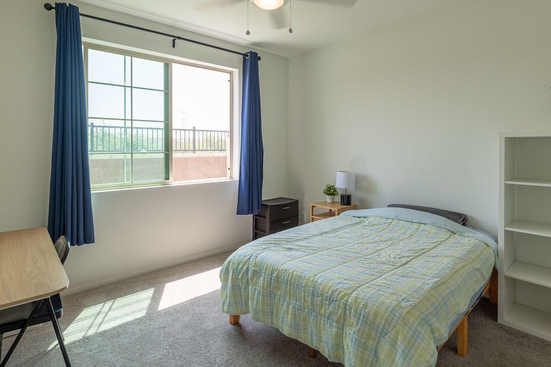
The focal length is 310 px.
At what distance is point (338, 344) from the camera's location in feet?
5.48

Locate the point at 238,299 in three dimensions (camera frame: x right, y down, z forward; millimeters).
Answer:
(-264, 819, 2253)

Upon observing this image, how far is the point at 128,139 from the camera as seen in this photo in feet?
10.9

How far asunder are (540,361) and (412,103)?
2434 mm

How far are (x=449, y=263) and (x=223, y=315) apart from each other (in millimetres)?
1767

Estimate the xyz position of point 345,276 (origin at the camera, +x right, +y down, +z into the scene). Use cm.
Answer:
(41, 54, 185)

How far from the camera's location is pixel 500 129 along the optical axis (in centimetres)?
275

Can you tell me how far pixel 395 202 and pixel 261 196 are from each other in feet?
5.77

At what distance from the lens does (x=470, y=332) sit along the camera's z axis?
2370 millimetres

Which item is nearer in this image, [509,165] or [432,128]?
[509,165]

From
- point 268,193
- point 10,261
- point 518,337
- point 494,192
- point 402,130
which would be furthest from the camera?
point 268,193

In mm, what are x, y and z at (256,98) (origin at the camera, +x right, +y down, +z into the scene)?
(-251, -1151, 4082)

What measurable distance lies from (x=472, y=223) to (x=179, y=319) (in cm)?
282

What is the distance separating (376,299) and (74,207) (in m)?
2.59

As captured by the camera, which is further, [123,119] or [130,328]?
[123,119]

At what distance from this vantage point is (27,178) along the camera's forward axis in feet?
8.90

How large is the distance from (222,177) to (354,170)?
1.78 metres

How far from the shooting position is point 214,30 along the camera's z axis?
357 centimetres

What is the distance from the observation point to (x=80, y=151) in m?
2.78

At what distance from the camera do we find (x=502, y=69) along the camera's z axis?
2715mm

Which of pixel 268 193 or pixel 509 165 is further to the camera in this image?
pixel 268 193

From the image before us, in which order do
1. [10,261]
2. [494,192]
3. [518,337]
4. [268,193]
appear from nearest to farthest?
[10,261]
[518,337]
[494,192]
[268,193]

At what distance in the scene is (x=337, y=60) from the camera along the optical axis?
4.05 meters
